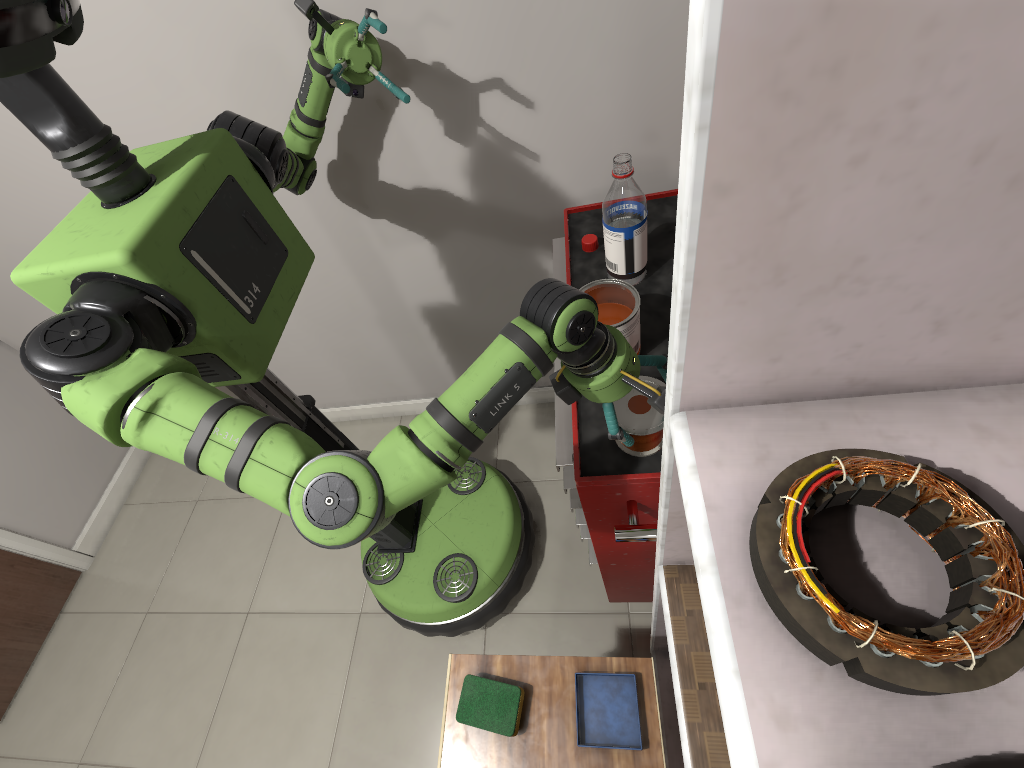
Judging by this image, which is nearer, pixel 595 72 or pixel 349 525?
pixel 349 525

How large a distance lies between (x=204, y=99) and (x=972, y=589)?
4.672 feet

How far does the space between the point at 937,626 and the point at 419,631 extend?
1472 millimetres

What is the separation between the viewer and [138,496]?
2.17 metres

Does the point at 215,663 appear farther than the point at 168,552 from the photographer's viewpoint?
No

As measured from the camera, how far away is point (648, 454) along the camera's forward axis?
27.53 inches

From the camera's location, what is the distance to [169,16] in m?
0.93

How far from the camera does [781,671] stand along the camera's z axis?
9.00 inches

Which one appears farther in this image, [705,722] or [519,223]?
[519,223]

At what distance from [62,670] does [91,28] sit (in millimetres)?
2124

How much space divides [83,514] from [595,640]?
7.122ft

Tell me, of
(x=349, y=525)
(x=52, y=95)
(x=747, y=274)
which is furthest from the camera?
(x=52, y=95)

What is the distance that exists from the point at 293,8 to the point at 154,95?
408mm

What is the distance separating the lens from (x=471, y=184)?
3.909 ft

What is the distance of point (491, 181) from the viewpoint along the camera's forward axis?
1.18 metres

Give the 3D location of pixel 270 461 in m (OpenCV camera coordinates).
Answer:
(-0.229, 0.073, 0.445)

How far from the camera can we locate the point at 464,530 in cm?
146.2

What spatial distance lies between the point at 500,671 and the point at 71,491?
2.18 m

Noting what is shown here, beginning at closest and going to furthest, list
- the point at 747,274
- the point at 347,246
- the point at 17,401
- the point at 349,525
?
the point at 747,274 < the point at 349,525 < the point at 347,246 < the point at 17,401

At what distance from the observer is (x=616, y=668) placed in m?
0.74

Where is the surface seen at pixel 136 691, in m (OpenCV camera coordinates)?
(-1.312, 1.075, 1.643)

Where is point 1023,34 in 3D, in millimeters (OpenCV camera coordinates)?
(157, -107, 144)

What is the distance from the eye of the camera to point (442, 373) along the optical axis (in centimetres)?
184.9
